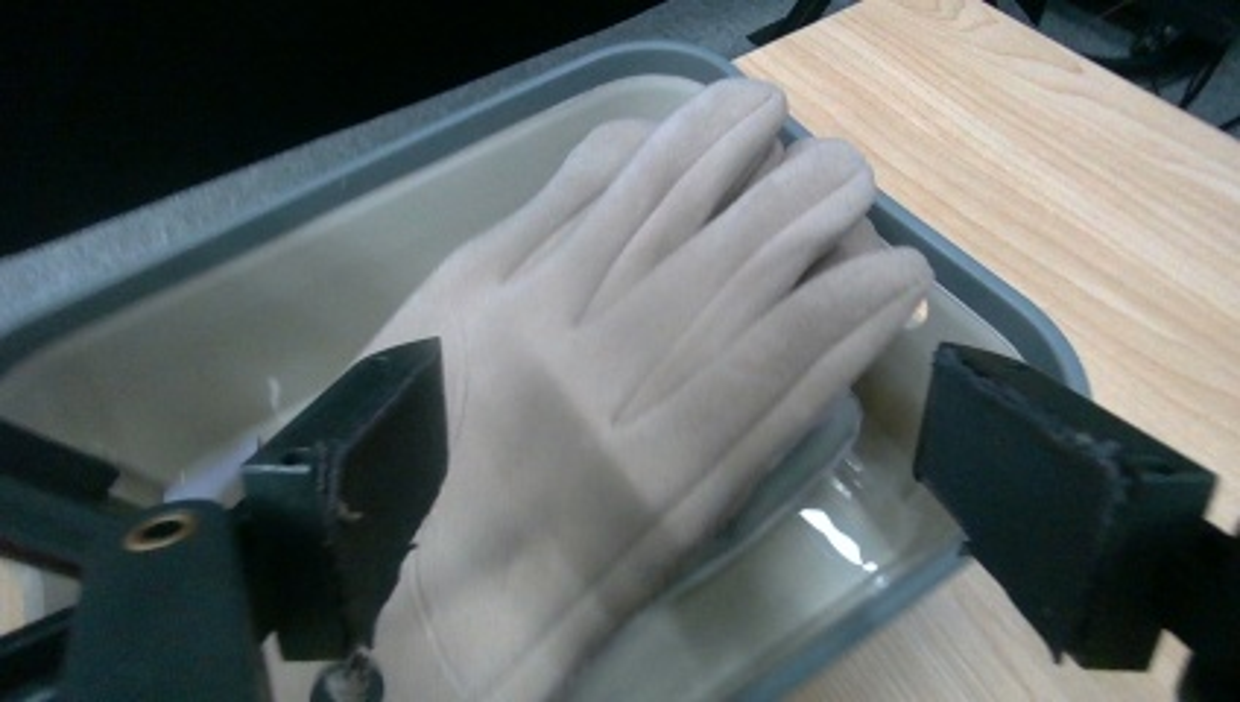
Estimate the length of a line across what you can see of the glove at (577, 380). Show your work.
Physical size ≈ 8.4 cm
Edges: (448, 258), (723, 517)
Size in pixels = √((723 - 448)² + (517 - 258)²) = 378 px
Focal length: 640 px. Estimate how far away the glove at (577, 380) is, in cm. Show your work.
Distance from the camera = focal length × physical size / size in pixels = 640 × 8.4 / 378 = 14.2 cm
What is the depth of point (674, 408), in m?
0.134
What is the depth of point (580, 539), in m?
0.134
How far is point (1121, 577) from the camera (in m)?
0.063
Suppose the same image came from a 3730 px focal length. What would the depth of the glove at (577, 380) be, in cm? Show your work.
Distance from the camera = focal length × physical size / size in pixels = 3730 × 8.4 / 378 = 82.9 cm
